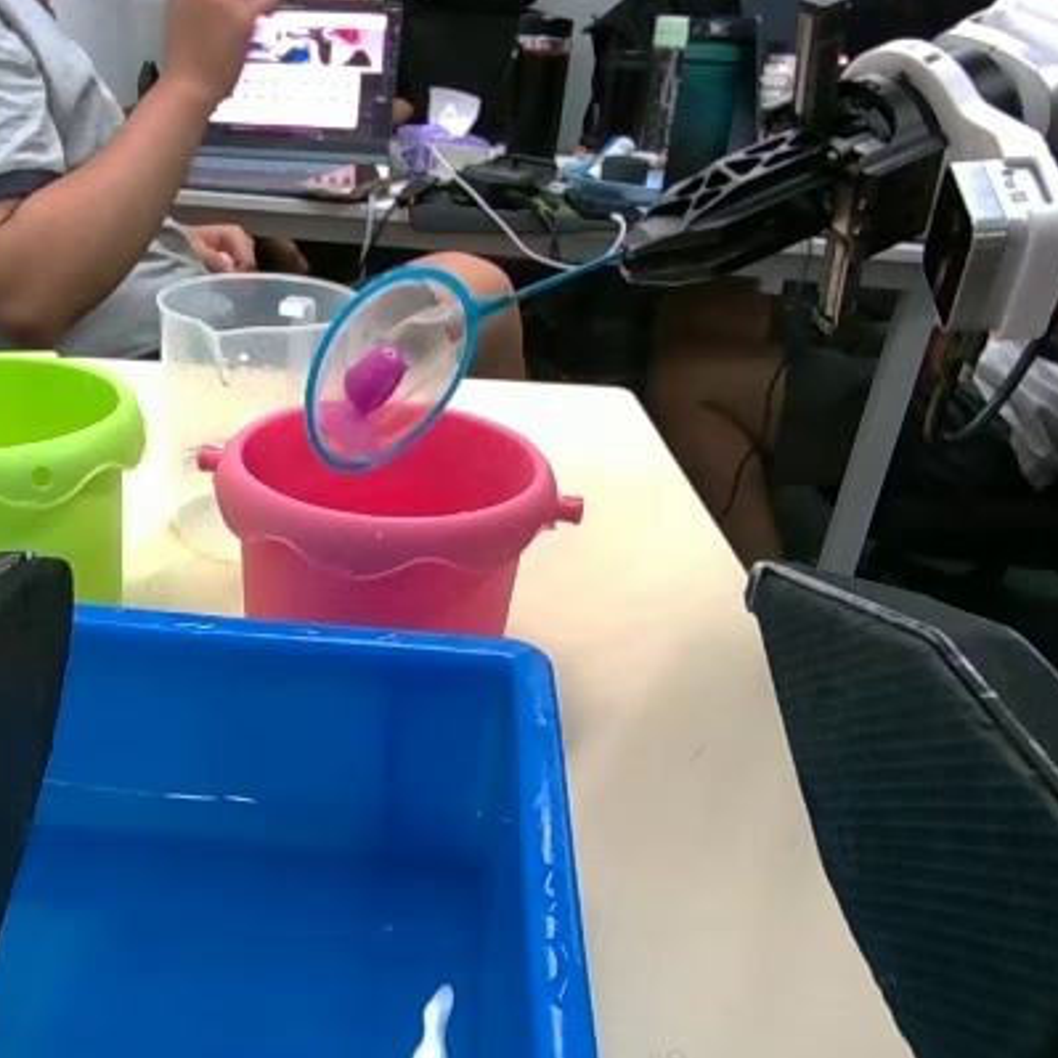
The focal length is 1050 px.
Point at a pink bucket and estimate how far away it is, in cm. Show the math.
Position in the image: (412, 542)
Opposite edges: (220, 505), (548, 529)
Span in the image = sqrt((548 - 220)^2 + (529 - 505)^2) = 329 px
True span ≈ 11.2 cm
Distance from the camera = focal length * true span / span in the image = 1050 * 11.2 / 329 = 35.7 cm
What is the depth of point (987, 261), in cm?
29.8
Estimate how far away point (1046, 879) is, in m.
0.060
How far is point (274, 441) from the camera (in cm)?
40.2
